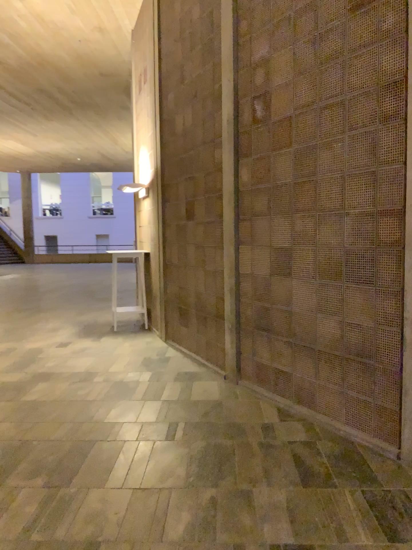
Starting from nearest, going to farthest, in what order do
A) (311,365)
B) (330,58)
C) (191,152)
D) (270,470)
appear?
(270,470) < (330,58) < (311,365) < (191,152)

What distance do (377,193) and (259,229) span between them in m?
1.20

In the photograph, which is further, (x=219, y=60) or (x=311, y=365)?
(x=219, y=60)

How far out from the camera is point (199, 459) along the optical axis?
9.37ft

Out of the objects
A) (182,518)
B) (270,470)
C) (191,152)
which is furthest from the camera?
(191,152)

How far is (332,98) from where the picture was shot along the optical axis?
3143mm

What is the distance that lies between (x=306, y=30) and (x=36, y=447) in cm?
347

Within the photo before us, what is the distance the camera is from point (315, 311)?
341cm

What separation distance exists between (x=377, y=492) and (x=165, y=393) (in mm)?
2055

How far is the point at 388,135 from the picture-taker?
2.80 metres

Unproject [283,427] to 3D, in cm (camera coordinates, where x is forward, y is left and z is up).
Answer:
(333, -57, -115)

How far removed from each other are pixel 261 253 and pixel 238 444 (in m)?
1.58

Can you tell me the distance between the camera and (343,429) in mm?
3191

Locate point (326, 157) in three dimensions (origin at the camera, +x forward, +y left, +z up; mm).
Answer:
(3230, -855, 791)

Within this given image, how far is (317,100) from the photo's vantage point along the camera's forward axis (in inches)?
129

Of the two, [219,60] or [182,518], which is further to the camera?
[219,60]

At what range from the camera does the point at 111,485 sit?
2592 mm

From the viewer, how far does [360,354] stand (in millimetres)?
3078

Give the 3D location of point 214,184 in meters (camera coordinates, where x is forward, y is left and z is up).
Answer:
(4.50, -0.09, 0.83)

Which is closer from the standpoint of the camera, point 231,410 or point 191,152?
point 231,410

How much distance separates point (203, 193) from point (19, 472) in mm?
2990

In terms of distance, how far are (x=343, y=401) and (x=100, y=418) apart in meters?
1.81

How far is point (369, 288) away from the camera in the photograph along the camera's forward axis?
9.82 feet
